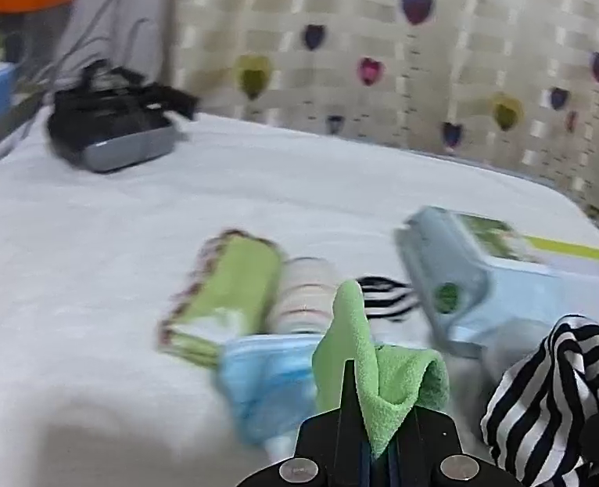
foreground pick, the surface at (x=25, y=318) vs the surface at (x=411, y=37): The surface at (x=25, y=318)
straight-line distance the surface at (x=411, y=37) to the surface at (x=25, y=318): 73.8 cm
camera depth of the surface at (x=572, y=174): 93.7 cm
